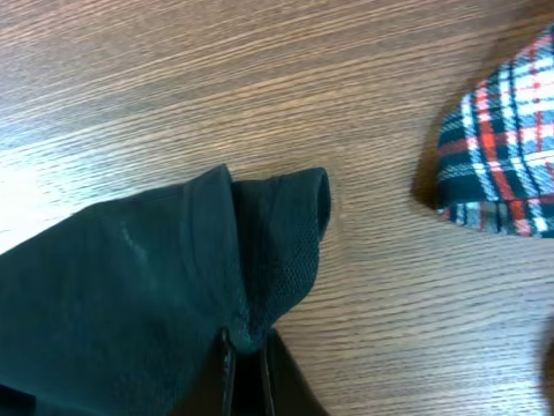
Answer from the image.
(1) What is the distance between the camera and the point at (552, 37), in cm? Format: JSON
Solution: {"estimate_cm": 15.9}
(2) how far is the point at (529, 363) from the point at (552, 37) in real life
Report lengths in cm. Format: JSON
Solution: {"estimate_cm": 14.9}
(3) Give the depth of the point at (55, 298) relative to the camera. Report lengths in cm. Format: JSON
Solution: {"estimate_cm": 18.5}
